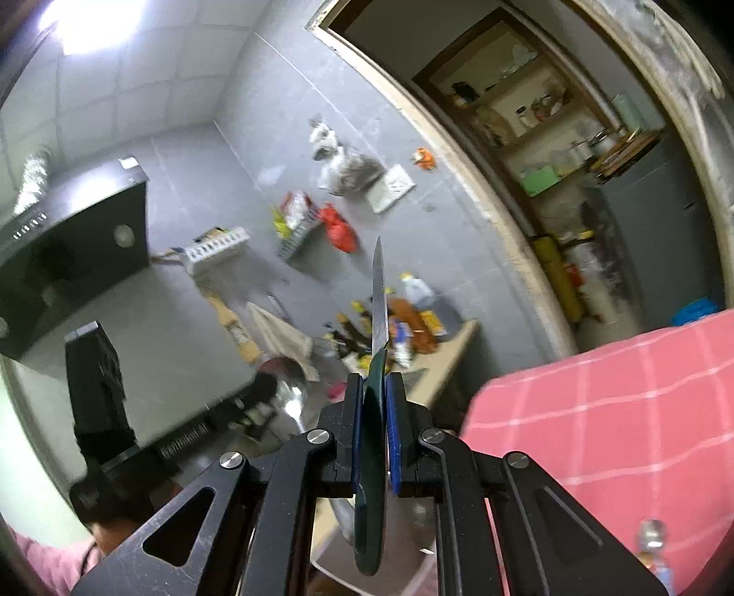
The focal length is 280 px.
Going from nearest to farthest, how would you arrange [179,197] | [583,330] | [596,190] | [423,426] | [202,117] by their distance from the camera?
[423,426]
[596,190]
[179,197]
[202,117]
[583,330]

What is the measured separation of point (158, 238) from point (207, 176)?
406 millimetres

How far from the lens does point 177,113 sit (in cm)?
89.2

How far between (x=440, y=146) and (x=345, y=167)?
0.29 meters

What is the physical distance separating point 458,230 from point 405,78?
1.67 metres

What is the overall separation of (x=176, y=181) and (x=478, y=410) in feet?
4.45

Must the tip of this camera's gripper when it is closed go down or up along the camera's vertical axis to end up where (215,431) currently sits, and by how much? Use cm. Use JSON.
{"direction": "down", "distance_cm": 2.9}

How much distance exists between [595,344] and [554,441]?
1448 mm

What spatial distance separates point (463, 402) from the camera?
37.80 inches

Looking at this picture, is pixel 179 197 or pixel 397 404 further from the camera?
pixel 179 197

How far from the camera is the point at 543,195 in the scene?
1577 mm

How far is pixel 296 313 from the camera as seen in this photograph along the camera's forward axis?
3.638ft

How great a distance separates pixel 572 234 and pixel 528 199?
16.29 inches

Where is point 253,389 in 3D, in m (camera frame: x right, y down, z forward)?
(-0.084, 0.059, 0.188)

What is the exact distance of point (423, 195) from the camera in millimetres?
787

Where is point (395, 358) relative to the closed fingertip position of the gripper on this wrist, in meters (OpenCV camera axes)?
(0.090, 0.137, 0.842)

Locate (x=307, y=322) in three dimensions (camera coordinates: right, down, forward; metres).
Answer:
(-0.251, 0.057, 1.123)

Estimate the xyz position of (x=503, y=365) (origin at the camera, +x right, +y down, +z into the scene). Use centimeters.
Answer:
(46.7, 19.5, 88.9)

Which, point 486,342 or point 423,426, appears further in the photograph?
point 486,342

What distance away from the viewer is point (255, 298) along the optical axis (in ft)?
3.34

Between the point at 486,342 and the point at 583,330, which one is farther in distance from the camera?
the point at 583,330

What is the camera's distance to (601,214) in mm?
900

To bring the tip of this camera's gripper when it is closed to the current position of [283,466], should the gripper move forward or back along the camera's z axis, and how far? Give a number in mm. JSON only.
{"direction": "back", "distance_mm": 64}

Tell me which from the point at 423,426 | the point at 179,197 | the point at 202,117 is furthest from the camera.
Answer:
the point at 202,117

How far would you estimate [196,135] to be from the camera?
1044 mm

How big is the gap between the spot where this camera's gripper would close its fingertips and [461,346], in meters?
0.70

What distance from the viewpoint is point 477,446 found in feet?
1.19
